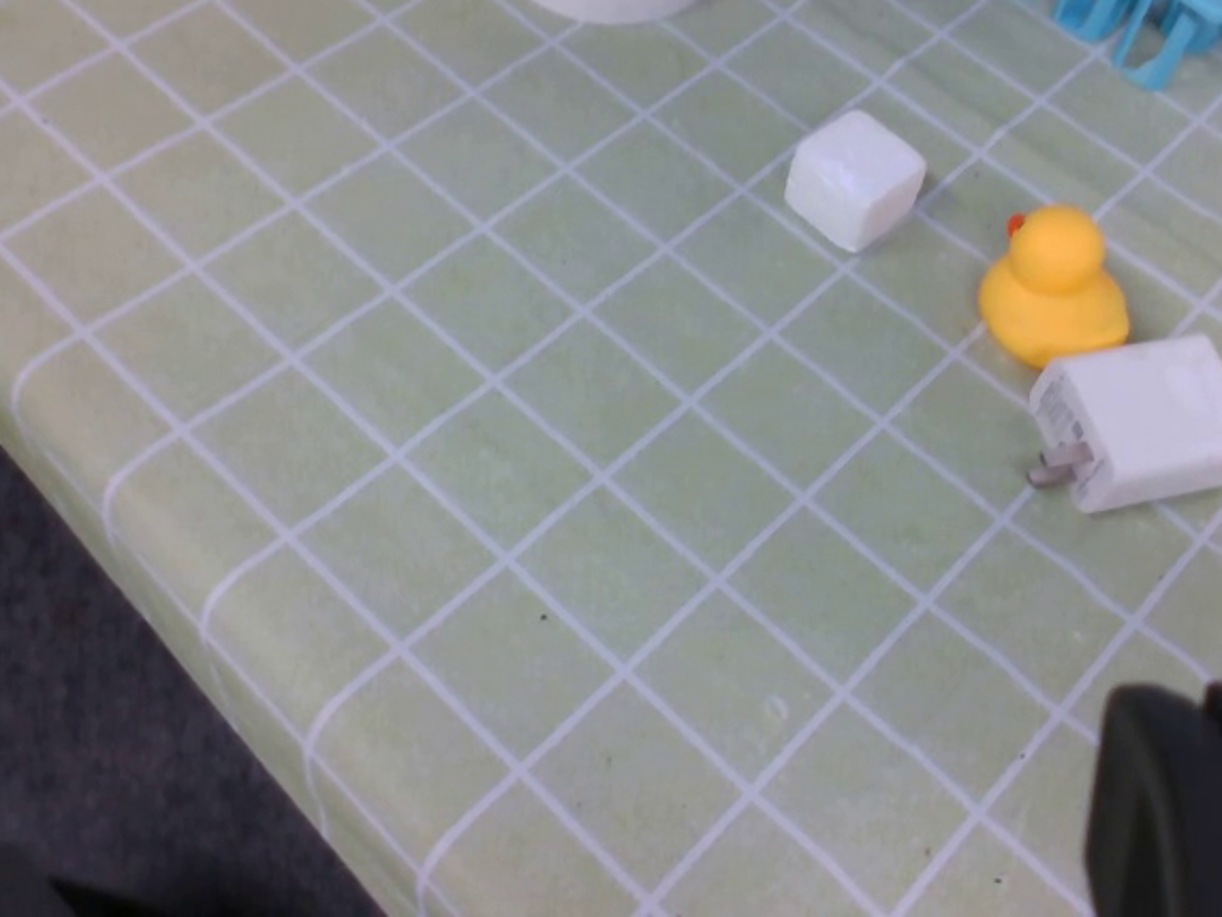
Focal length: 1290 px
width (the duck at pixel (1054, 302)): 1.7 inches.
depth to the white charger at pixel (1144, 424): 15.7 inches.
